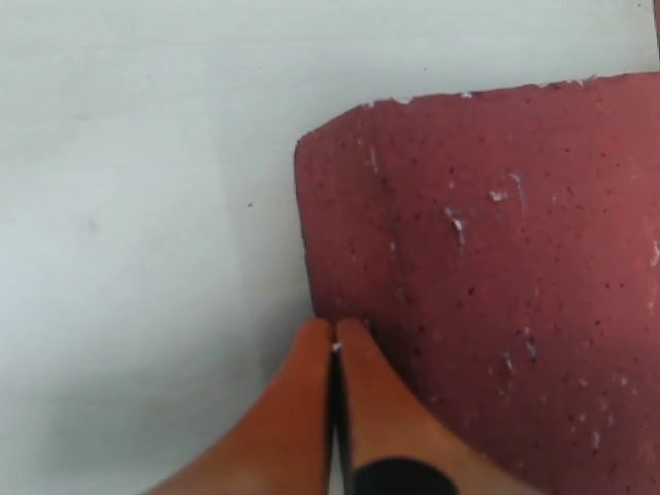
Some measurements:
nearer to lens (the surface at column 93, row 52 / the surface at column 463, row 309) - The surface at column 463, row 309.
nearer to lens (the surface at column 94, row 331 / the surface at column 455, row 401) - The surface at column 455, row 401.
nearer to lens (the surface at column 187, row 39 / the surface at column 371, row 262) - The surface at column 371, row 262.
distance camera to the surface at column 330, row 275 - 132 millimetres.
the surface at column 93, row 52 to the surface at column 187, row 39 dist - 24 millimetres.
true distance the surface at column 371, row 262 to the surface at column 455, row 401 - 33 millimetres.
